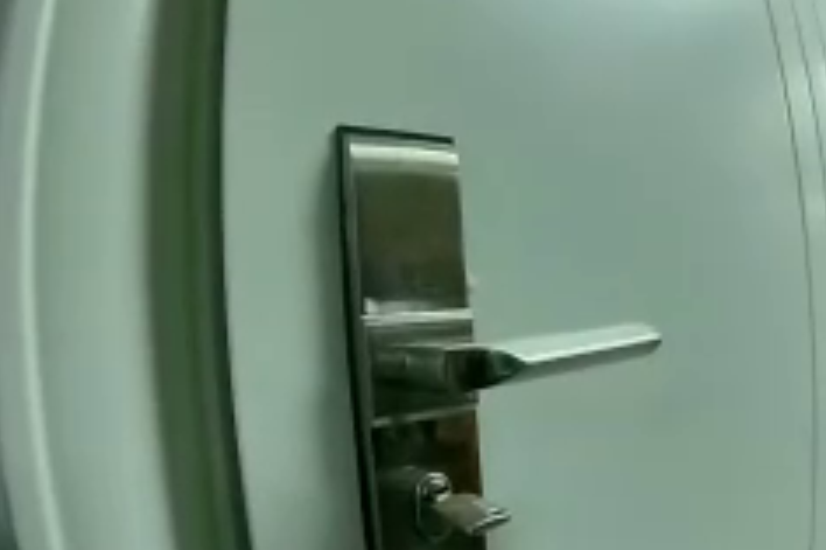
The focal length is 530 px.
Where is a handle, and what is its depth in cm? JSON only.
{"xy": [460, 366], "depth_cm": 23.1}
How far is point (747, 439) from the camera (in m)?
0.438
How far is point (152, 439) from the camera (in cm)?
22.2
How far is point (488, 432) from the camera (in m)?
0.299
